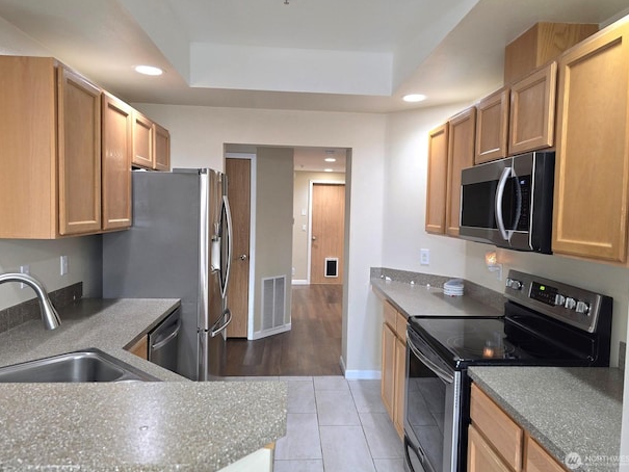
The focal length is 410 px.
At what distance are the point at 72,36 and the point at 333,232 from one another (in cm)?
632

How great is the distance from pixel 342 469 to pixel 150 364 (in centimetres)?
139

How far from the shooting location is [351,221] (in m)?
3.49

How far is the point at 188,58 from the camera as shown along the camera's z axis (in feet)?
8.80

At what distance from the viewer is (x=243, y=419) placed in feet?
2.78

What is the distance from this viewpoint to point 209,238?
260 centimetres

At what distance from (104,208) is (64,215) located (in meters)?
0.38

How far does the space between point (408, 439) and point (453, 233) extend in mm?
1194

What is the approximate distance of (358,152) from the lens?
135 inches

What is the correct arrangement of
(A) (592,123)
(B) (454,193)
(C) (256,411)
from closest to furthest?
(C) (256,411) → (A) (592,123) → (B) (454,193)

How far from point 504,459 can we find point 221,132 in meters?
2.88

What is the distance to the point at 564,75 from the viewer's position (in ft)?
4.74

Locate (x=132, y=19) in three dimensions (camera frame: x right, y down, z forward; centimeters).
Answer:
(-81, -96, 179)

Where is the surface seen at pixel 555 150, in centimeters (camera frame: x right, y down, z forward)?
(88, -31, 149)

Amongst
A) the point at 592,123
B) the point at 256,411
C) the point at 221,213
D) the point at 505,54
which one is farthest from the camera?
the point at 221,213

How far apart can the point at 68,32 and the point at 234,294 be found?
3033 mm

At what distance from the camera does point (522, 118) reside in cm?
170

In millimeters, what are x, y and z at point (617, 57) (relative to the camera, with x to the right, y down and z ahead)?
(922, -544, 1236)

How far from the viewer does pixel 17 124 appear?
165cm

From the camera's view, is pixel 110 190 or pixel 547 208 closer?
pixel 547 208

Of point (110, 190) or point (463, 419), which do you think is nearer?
point (463, 419)

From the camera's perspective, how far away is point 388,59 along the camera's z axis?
2.85 metres

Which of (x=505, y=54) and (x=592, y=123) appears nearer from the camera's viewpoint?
(x=592, y=123)
